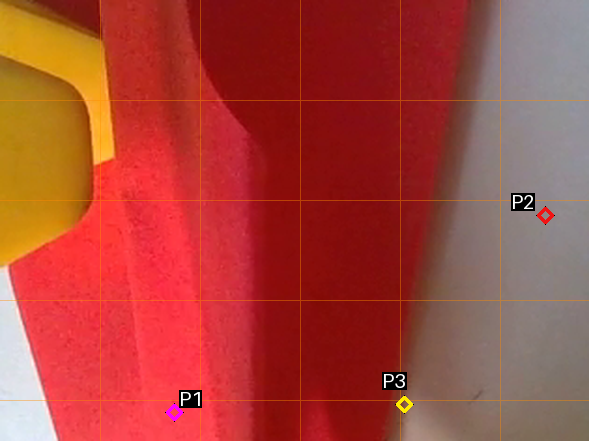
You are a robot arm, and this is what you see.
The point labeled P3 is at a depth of 9 centimetres.
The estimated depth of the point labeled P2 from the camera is 8 centimetres.
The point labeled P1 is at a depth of 12 centimetres.
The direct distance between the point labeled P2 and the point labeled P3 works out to 3 centimetres.
